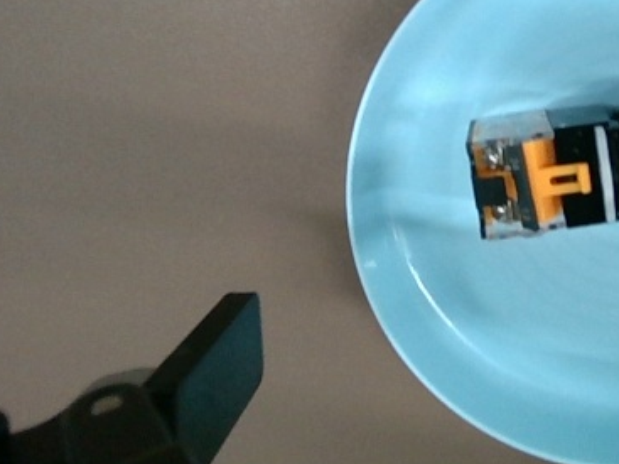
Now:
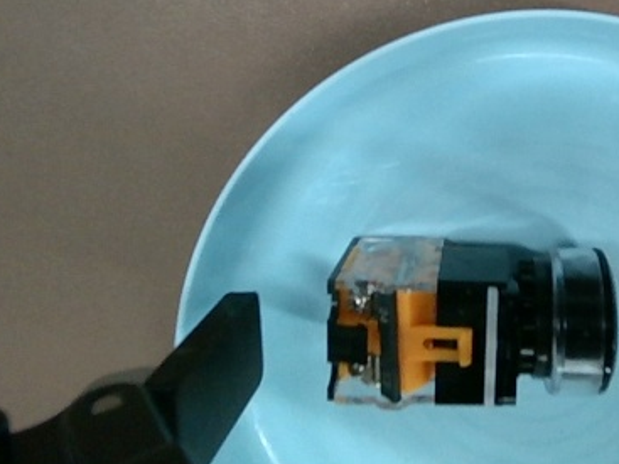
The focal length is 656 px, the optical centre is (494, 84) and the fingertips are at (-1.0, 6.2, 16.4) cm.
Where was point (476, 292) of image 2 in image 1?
[585, 133]
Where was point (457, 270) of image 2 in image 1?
[565, 121]
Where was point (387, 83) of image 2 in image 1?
out of view
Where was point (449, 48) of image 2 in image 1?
out of view
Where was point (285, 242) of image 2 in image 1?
[418, 137]
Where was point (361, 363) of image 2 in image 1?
[503, 206]
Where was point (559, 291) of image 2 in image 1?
out of view
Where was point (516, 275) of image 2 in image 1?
[615, 118]
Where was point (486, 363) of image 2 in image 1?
[604, 186]
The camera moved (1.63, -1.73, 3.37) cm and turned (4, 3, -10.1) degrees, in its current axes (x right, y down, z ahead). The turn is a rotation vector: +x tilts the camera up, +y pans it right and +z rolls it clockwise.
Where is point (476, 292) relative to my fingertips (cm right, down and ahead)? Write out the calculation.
In image 1: (585, 133)
Lens distortion: small
Without the rotation = (585, 133) rotated by (-4, -3, 10.1) degrees = (537, 191)
Shift in y = 191 − 292 = -101 px
Pixels from centre = 191 − 84 = 107 px
Depth = (focal length × move down − pixels from centre × move ahead) ÷ shift = (656 × (-1.73) − 107 × 3.37) ÷ (-101) = (-1134.88 − 360.59) ÷ (-101) = -1495.47 ÷ (-101) = 14.8 cm
Right of the camera = (x − centre x) × depth ÷ focal length = (476 − 494) × 14.8 ÷ 656 = -0.4 cm
Down from the camera = (y − centre y) × depth ÷ focal length = (292 − 84) × 14.8 ÷ 656 = 4.7 cm
Offset = (right, down, depth) − fingertips = (-0.4, 4.7, 14.8) − (-1.0, 6.2, 16.4) = (0.6, -1.5, -1.6) cm
Would closing now pinch that exact spot? maybe
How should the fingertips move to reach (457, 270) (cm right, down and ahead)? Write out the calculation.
In image 1: (565, 121)
Lens distortion: small
Without the rotation = (565, 121) rotated by (-4, -3, 10.1) degrees = (519, 176)
Shift in y = 176 − 270 = -94 px
Pixels from centre = 176 − 84 = 92 px
Depth = (focal length × move down − pixels from centre × move ahead) ÷ shift = (656 × (-1.73) − 92 × 3.37) ÷ (-94) = (-1134.88 − 310.04) ÷ (-94) = -1444.92 ÷ (-94) = 15.4 cm
Right of the camera = (x − centre x) × depth ÷ focal length = (457 − 494) × 15.4 ÷ 656 = -0.9 cm
Down from the camera = (y − centre y) × depth ÷ focal length = (270 − 84) × 15.4 ÷ 656 = 4.4 cm
Offset = (right, down, depth) − fingertips = (-0.9, 4.4, 15.4) − (-1.0, 6.2, 16.4) = (0.1, -1.8, -1.0) cm
Would closing now pinch that exact spot? no
